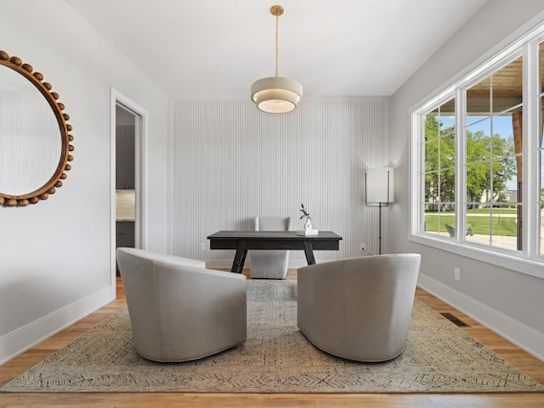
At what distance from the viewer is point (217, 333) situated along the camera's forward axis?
1882 mm

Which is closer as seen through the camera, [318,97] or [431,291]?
[431,291]

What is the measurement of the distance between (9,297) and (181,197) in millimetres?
2807

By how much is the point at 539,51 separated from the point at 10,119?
3.55m

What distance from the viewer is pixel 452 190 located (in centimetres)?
313

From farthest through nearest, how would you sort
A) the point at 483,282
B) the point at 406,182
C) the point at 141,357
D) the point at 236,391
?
1. the point at 406,182
2. the point at 483,282
3. the point at 141,357
4. the point at 236,391

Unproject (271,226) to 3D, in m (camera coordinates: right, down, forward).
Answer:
(-0.01, 0.32, 4.26)

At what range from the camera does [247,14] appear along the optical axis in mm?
2627

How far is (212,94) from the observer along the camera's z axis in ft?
15.0

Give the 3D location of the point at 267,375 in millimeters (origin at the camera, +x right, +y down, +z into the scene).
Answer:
(-25, 956, 1705)

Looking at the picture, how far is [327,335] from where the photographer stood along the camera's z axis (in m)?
1.89

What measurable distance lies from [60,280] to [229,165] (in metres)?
2.72

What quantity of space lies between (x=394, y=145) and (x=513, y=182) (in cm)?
227

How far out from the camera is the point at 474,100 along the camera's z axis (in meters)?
2.80

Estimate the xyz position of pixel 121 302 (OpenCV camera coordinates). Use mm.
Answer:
(-1498, 985, 3106)

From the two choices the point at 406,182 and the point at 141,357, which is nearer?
the point at 141,357

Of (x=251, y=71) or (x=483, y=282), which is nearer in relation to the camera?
(x=483, y=282)

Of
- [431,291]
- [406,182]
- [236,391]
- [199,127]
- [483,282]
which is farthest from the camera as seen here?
[199,127]

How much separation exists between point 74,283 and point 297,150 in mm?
3257

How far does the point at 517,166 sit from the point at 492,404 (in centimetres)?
167

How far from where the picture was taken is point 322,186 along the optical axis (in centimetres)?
466

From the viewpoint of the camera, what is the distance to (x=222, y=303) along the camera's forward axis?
1887 mm

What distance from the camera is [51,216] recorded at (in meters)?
2.34
